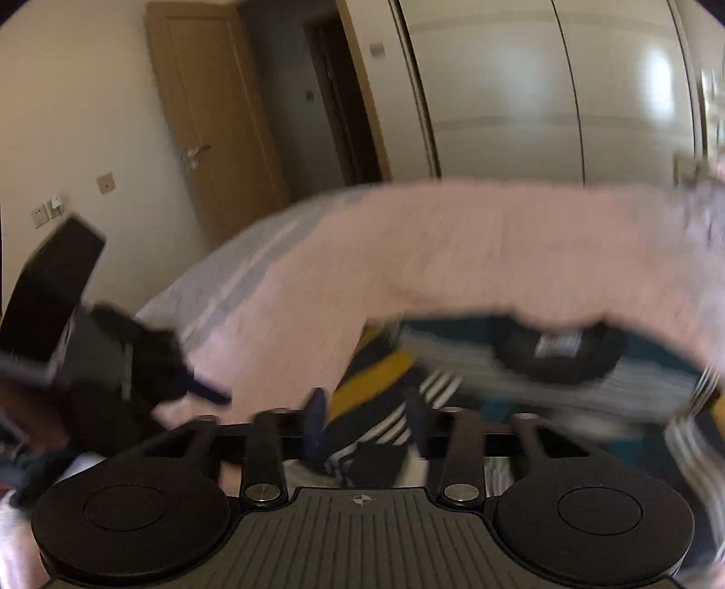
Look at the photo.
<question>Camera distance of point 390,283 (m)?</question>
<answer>Estimated at 0.525m.</answer>
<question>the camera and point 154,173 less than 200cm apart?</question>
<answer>yes</answer>
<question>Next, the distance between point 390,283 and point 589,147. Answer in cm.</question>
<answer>About 170.2cm apart.</answer>
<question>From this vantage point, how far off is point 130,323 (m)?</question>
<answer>0.194m or so.</answer>
